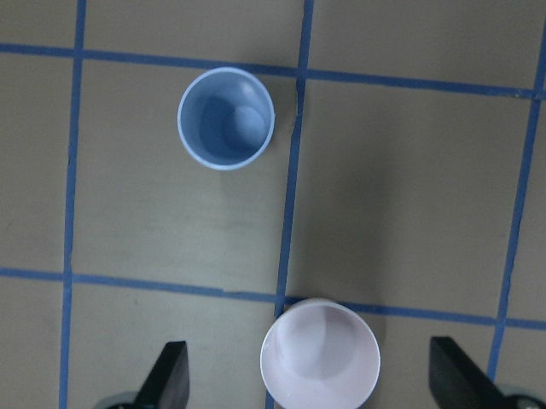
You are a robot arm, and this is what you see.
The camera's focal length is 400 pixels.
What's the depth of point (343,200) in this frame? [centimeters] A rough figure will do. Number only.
43
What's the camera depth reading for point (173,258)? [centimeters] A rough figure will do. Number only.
45
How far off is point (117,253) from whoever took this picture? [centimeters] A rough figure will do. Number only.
45
